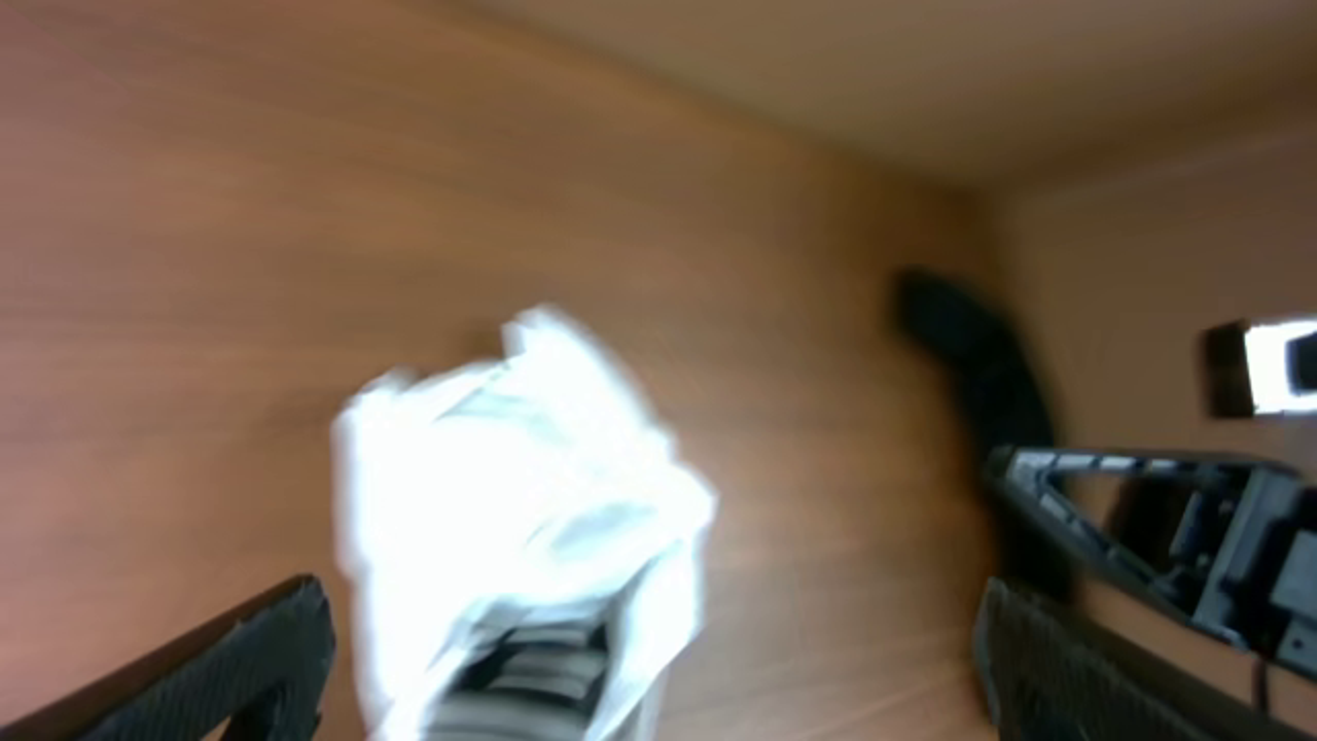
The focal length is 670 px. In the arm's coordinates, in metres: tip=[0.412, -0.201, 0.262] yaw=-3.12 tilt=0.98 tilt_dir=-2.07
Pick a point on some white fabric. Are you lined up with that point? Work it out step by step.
White fabric: pixel (523, 501)
Spot straight below the gripper: (298, 605)
Offset right in the image ≈ 0.109 m
Offset up in the image ≈ 0.059 m
Image right, in the arm's axes = (cos(yaw), sin(yaw)) = (cos(-3.12), sin(-3.12)) = (-1.000, -0.022)
Image up, in the arm's axes = (-sin(yaw), cos(yaw)) = (0.022, -1.000)
Move = offset right × image right + offset up × image up = 0.109 × (-1.000, -0.022) + 0.059 × (0.022, -1.000) = (-0.108, -0.061) m
Goal = tip + move = (0.412, -0.201) + (-0.108, -0.061) = (0.304, -0.262) m
Distance to move = √((-0.108)² + (-0.061)²) = 0.124 m
Lined up (within 0.02 m)? 0.124 ≥ 0.02, so no
